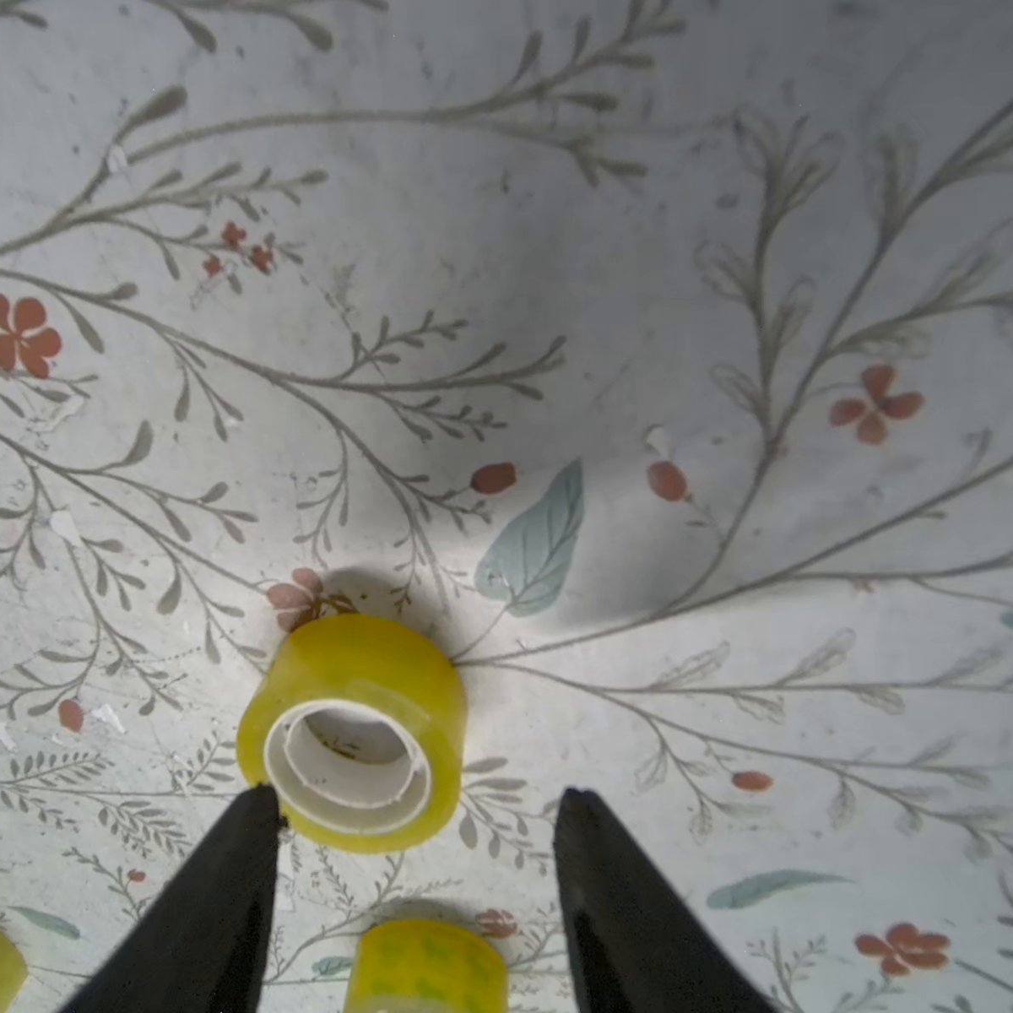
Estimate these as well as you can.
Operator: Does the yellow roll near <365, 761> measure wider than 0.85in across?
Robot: Yes
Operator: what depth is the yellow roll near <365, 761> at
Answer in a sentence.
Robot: The yellow roll near <365, 761> is at a depth of 0.144m.
